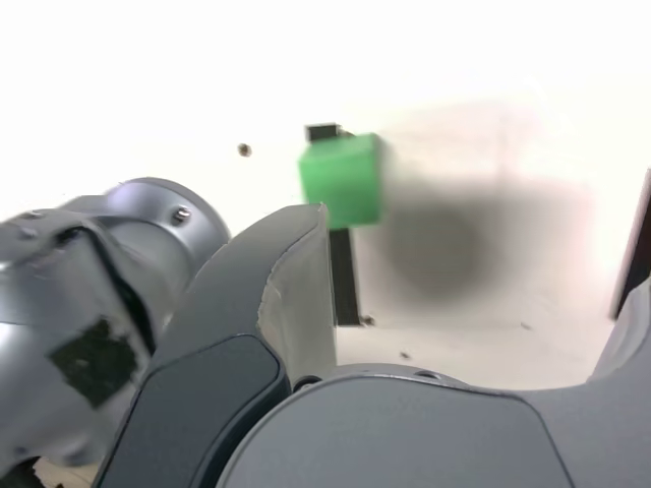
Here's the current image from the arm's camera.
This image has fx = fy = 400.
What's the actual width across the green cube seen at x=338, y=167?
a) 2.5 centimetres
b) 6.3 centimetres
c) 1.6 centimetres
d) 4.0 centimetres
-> d)
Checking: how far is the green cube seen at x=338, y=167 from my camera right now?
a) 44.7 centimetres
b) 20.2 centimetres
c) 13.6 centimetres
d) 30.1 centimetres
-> b)
